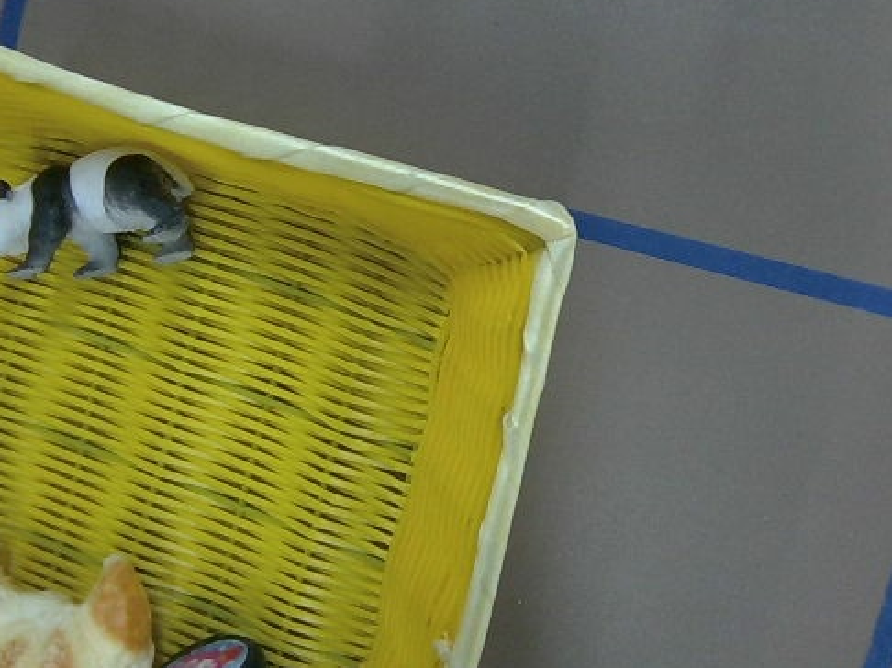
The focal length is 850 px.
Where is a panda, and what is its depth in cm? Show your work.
Pixel: (114, 191)
Edges: (71, 164), (92, 276)
Size in pixels = √((92 - 71)² + (276 - 164)²) = 114 px
Real size ≈ 4.5 cm
Distance from the camera = focal length · real size / size in pixels = 850 · 4.5 / 114 = 33.6 cm
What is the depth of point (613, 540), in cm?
33.2
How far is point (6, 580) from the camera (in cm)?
35.0
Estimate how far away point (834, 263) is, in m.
0.320
